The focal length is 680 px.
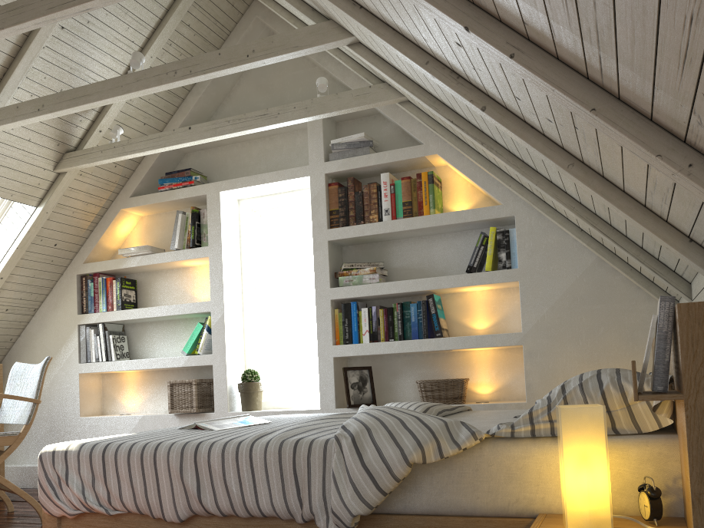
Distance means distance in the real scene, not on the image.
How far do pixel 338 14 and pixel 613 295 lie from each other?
5.88ft

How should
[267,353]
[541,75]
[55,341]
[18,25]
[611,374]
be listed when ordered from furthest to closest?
[55,341] > [267,353] > [18,25] > [611,374] > [541,75]

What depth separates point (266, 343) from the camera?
4.24 meters

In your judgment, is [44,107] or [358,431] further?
[44,107]

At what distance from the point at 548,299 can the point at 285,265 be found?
1729 mm

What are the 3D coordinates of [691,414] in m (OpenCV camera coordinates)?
(0.61, 0.27, 1.18)

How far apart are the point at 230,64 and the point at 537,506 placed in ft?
6.91

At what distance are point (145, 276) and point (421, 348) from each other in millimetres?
2048

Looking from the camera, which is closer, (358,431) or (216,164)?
(358,431)

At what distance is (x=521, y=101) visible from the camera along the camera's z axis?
160cm

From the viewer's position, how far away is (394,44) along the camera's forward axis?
194 cm

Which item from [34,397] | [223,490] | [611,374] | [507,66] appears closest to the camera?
[507,66]

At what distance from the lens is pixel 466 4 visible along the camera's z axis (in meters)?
1.22

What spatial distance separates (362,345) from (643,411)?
2247 millimetres

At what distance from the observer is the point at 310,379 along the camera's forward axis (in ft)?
13.6

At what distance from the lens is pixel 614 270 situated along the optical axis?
3.21 metres

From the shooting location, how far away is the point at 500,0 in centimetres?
111

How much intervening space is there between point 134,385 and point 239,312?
950 millimetres

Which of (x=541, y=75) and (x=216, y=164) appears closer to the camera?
(x=541, y=75)

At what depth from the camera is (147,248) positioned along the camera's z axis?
4259 mm

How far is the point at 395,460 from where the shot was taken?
1501mm

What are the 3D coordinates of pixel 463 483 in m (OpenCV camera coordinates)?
(0.27, 0.52, 1.56)

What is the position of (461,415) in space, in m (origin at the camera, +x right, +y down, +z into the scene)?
(0.43, 0.59, 2.56)
